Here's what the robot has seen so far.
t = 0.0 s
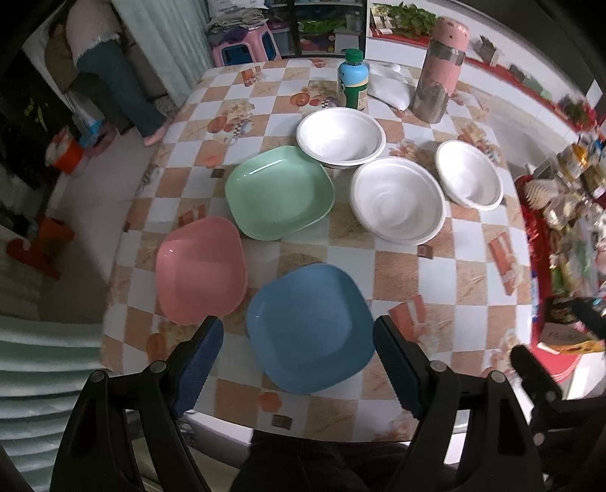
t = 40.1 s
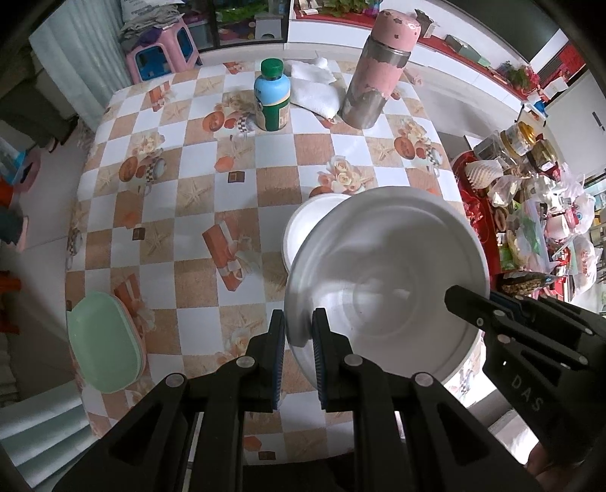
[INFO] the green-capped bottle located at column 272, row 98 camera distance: 0.269 m
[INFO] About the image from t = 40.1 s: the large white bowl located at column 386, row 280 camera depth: 0.148 m
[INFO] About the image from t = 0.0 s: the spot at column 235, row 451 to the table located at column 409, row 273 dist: 1.023 m
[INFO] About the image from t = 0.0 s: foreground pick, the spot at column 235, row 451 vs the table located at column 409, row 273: the table located at column 409, row 273
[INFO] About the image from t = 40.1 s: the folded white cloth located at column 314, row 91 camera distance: 0.330 m
